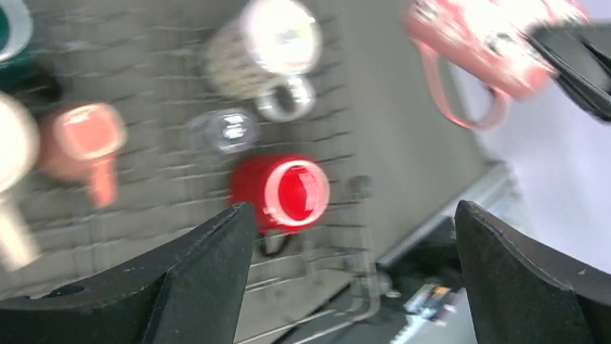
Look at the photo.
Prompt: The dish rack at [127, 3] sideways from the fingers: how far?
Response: It's 25.3 cm left.

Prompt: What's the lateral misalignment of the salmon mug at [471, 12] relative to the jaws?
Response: Looks like 8.6 cm right.

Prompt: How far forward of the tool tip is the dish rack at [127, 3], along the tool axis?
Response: Still 34.6 cm.

